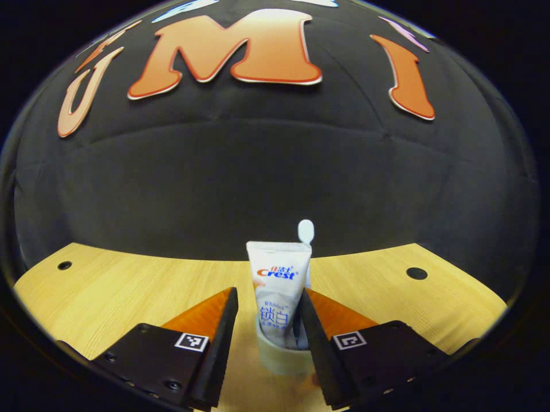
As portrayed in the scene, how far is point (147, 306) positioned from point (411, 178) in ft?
2.170

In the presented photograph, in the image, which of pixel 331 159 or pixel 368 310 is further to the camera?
pixel 331 159

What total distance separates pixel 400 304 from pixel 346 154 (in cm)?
34.9

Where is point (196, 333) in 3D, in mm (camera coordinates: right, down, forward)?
(-40, 75, 67)

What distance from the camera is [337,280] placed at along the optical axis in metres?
0.340

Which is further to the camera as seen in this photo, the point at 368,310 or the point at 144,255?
the point at 144,255

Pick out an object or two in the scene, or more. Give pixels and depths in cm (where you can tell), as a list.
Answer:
- pale cup [282, 359]
- white toothpaste tube [278, 280]: 10.5 cm
- wooden table [140, 286]: 26.5 cm

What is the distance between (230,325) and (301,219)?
0.991 feet

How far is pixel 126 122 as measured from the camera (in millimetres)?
245

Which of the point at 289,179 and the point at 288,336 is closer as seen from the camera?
the point at 288,336

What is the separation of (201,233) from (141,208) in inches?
5.95

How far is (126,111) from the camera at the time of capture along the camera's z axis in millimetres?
233

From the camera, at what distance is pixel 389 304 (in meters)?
0.243

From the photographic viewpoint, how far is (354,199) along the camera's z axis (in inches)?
14.80

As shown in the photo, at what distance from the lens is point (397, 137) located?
1.080 feet

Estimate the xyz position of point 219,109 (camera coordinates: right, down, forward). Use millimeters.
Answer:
(-96, -195, 272)

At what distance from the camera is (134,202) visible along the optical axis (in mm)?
313

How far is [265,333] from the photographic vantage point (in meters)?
0.111
